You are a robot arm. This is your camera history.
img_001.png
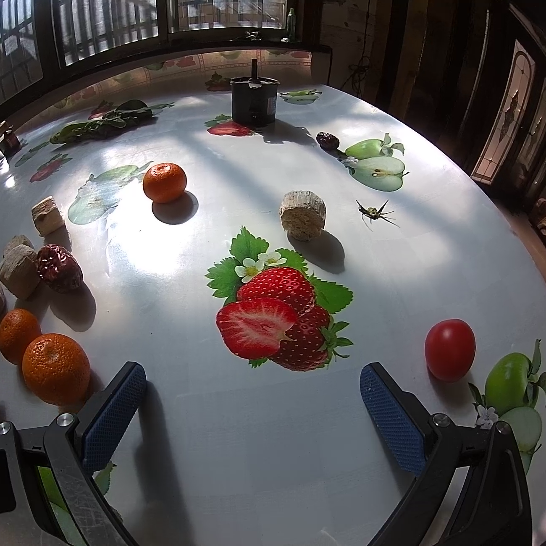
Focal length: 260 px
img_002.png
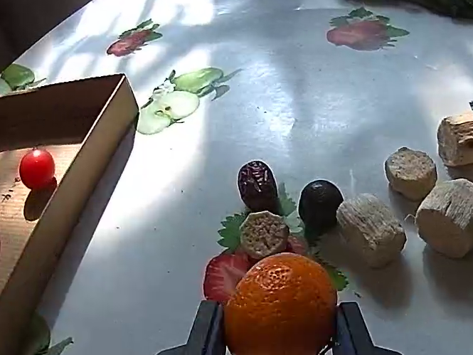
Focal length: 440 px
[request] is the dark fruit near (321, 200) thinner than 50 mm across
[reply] yes
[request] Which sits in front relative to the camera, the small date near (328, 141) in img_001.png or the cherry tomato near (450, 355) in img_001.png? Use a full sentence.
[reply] Looking at the small date near (328, 141) in img_001.png and the cherry tomato near (450, 355) in img_001.png, what sits nearer the lens is the cherry tomato.
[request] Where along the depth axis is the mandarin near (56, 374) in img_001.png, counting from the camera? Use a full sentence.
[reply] Along the camera's viewing axis, the mandarin near (56, 374) in img_001.png is 83 mm out.
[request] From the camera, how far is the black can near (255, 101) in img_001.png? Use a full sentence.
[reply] Seen from the camera, the black can near (255, 101) in img_001.png lies at a depth of 249 mm.
